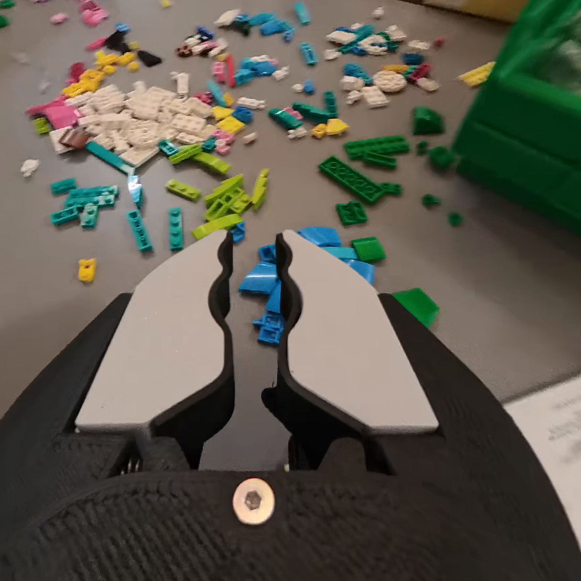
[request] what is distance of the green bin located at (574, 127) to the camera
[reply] 18.6 centimetres.
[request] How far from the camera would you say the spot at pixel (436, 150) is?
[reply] 26.2 centimetres.
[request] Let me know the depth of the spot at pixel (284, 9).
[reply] 36.5 centimetres.
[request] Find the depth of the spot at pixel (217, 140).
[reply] 25.6 centimetres.
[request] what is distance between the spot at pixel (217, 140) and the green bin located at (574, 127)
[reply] 21.3 centimetres.
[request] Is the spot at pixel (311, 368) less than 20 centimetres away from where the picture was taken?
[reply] Yes.
